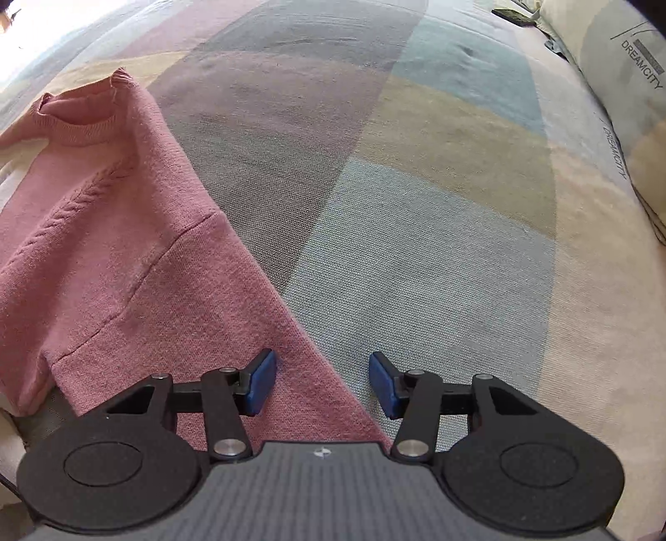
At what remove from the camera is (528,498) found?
35 mm

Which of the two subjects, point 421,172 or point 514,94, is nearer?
point 421,172

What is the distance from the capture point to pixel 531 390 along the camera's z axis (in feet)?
0.51

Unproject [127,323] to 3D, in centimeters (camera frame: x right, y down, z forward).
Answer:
(-10.6, 2.0, 14.3)

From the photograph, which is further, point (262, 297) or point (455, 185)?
point (455, 185)

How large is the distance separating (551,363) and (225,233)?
216 mm

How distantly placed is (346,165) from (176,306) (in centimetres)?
14.5

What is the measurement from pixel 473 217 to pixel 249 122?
186 mm

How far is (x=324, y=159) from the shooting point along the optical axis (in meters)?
0.21

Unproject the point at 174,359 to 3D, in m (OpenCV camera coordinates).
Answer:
(-0.073, 0.036, 0.137)

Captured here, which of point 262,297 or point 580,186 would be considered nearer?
point 262,297

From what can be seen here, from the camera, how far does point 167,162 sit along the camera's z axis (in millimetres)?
154

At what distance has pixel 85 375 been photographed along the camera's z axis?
0.433ft

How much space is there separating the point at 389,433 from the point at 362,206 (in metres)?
0.14

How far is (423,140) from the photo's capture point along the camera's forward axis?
0.710ft

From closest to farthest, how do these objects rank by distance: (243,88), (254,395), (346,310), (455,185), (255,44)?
(254,395) → (346,310) → (455,185) → (243,88) → (255,44)

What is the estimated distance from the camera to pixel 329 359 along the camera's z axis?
164 mm

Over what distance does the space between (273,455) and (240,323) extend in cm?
8.9

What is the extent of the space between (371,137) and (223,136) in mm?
116

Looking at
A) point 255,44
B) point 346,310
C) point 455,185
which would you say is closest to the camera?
point 346,310

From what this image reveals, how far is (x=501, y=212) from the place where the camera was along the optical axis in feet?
0.65

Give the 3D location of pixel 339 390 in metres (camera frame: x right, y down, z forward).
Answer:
(0.008, 0.047, 0.134)

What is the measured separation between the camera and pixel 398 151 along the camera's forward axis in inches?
8.34
